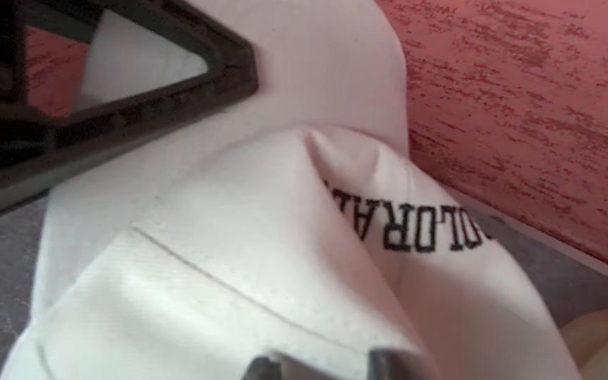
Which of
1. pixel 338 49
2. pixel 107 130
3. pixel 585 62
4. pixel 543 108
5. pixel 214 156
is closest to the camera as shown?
pixel 107 130

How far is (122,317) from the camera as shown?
3.92 inches

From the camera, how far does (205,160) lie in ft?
0.40

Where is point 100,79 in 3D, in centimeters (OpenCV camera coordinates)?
(-5.0, -2.6, 11.5)

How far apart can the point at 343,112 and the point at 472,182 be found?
0.46 m

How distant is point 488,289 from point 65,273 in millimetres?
118

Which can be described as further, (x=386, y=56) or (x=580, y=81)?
(x=580, y=81)

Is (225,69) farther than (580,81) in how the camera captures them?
No

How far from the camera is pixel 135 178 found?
11.2 centimetres

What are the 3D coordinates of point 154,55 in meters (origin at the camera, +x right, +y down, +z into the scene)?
(-0.039, -0.033, 0.122)

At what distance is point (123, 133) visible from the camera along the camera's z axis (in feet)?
0.33

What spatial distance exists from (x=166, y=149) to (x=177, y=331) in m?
0.04

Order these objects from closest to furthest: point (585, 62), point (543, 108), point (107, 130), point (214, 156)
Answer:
1. point (107, 130)
2. point (214, 156)
3. point (585, 62)
4. point (543, 108)

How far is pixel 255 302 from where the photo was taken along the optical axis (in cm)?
9.9

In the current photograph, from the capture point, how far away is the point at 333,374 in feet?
0.32

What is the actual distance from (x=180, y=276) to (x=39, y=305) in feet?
0.09

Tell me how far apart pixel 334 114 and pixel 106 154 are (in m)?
0.08

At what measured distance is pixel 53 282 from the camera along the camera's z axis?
0.10 metres

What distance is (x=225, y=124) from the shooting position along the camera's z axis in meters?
0.13

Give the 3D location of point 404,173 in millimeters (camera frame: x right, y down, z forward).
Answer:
(32, -6, 152)

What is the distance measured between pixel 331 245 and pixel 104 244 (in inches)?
1.91

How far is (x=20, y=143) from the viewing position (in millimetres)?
83

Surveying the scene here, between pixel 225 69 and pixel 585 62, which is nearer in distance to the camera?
pixel 225 69
